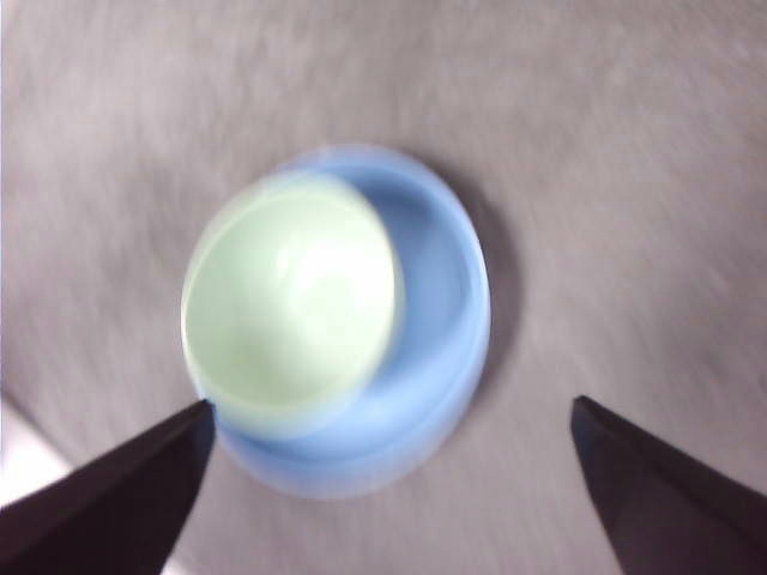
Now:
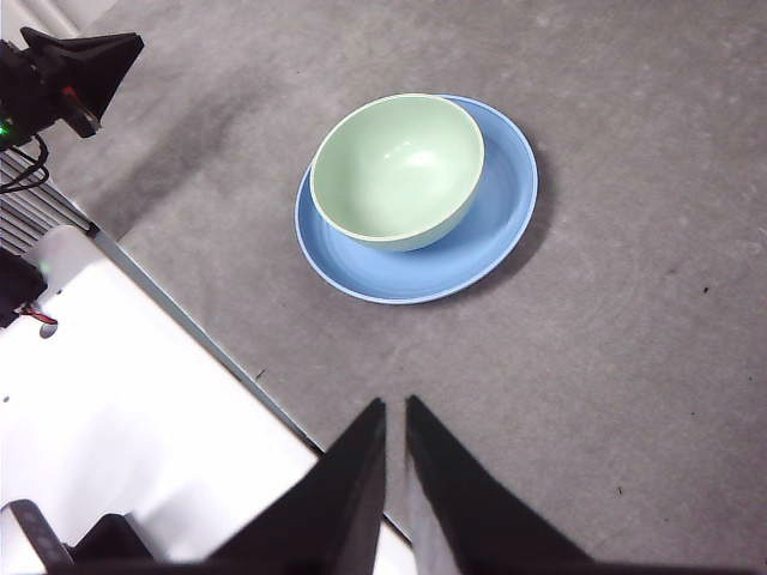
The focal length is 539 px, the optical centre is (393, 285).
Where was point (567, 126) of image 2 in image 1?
[519, 154]
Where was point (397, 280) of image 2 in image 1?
[341, 440]
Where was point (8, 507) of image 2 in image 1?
out of view
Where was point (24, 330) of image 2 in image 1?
out of view
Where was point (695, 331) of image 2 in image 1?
out of view
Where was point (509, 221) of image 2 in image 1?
[467, 327]
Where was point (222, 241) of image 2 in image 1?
[135, 403]
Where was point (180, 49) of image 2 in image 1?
[45, 144]
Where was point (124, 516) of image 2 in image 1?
out of view
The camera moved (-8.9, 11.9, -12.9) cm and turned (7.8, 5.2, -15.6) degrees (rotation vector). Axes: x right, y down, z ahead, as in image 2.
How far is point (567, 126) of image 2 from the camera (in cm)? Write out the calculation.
Same point in image 1: (519, 154)
Lens distortion: small
With the camera's turn undone = (519, 154) rotated by (-7.8, -5.2, 15.6) degrees = (486, 261)
Shift in y = 261 - 126 = 135 px
Pixels from centre = 261 - 285 = -24 px
Depth = (focal length * move down - pixels from centre * move ahead) / shift = (539 * 11.9 - (-24) * (-12.9)) / 135 = (6414.1 - 309.6) / 135 = 6104.5 / 135 = 45.2 cm
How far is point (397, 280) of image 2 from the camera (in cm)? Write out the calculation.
Same point in image 1: (341, 440)
Lens distortion: small
With the camera's turn undone = (341, 440) rotated by (-7.8, -5.2, 15.6) degrees = (235, 497)
Shift in y = 497 - 280 = 217 px
Pixels from centre = 497 - 285 = 212 px
Depth = (focal length * move down - pixels from centre * move ahead) / shift = (539 * 11.9 - 212 * (-12.9)) / 217 = (6414.1 - (-2734.8)) / 217 = 9148.9 / 217 = 42.2 cm
